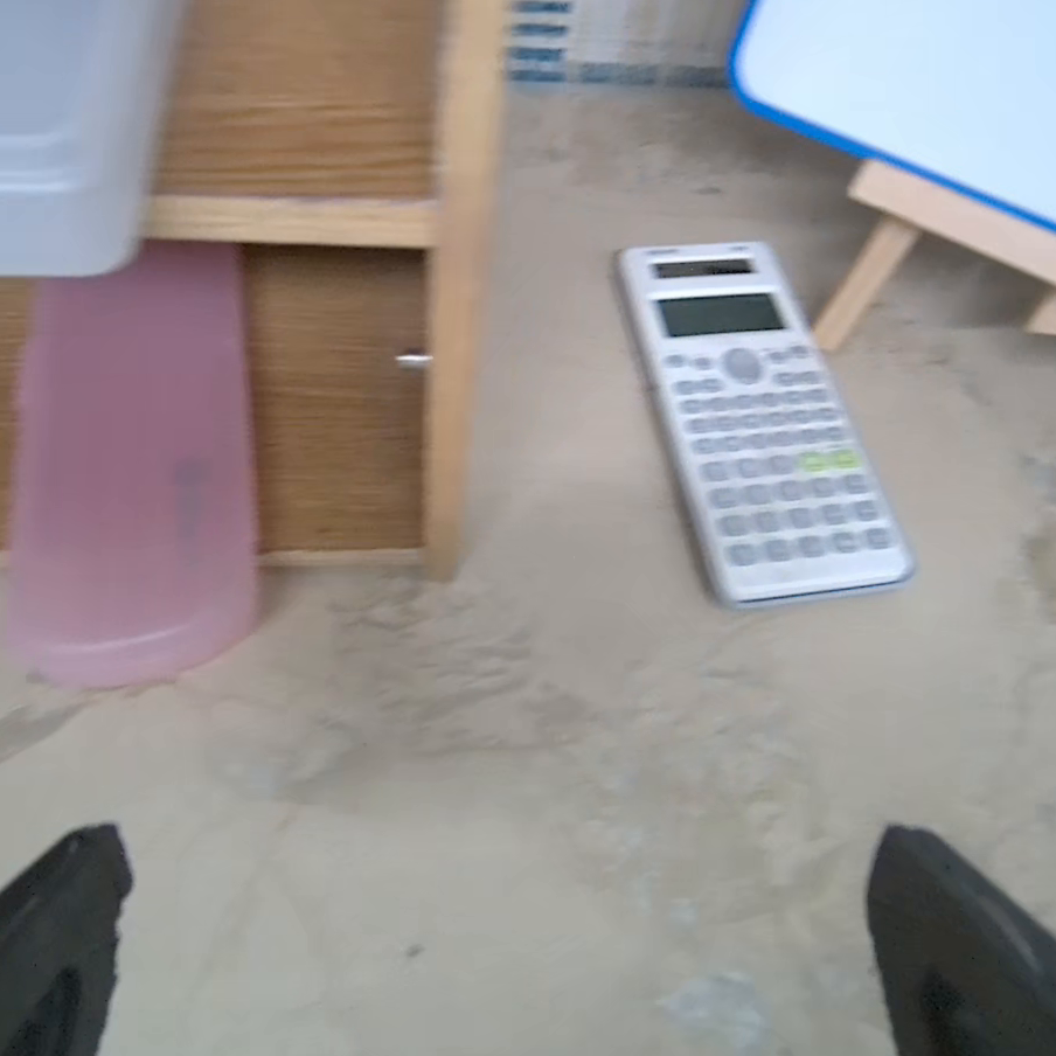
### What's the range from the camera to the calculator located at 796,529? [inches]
12.3 in.

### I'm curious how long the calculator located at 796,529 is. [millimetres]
169 mm.

